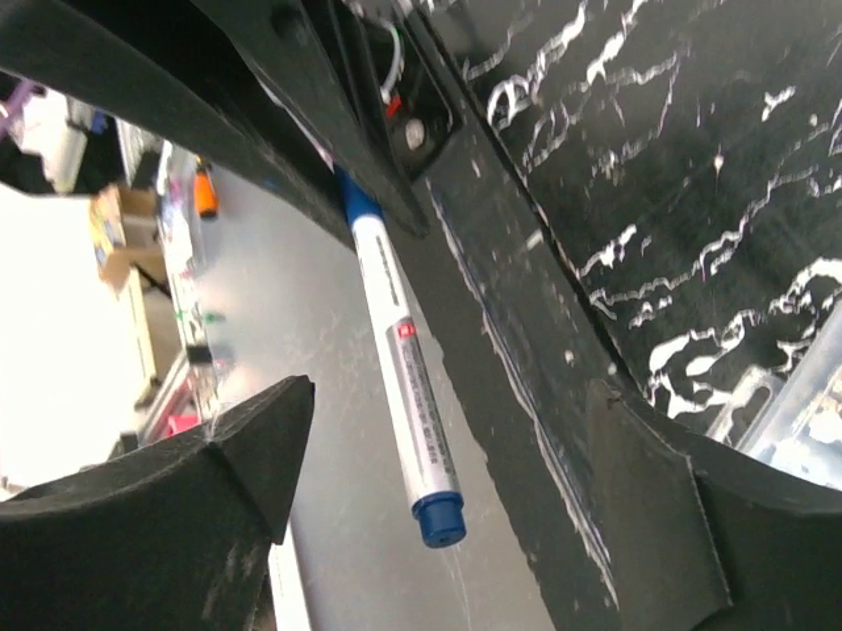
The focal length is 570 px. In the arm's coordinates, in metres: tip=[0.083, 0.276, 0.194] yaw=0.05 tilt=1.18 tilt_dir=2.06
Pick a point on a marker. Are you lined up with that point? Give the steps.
Marker: at (419, 427)
Going straight down, the gripper lands at: (445, 388)
Error right in the picture ~ 0.015 m, ignoring height (the point only appears left of the landing spot because of the viewpoint)
Error up in the picture ~ -0.009 m
Picture right, in the arm's axes = (cos(yaw), sin(yaw)) = (cos(0.05), sin(0.05)) = (0.999, 0.050)
Picture up, in the arm's axes = (-sin(yaw), cos(yaw)) = (-0.050, 0.999)
Move = error right * picture right + error up * picture up = 0.015 * (0.999, 0.050) + (-0.009) * (-0.050, 0.999) = (0.015, -0.008) m
New position = tip + move = (0.083, 0.276) + (0.015, -0.008) = (0.098, 0.268) m
Distance to move = sqrt(0.015**2 + (-0.008)**2) = 0.017 m
Lined up (within 0.02 m)? 0.017 < 0.02, so yes
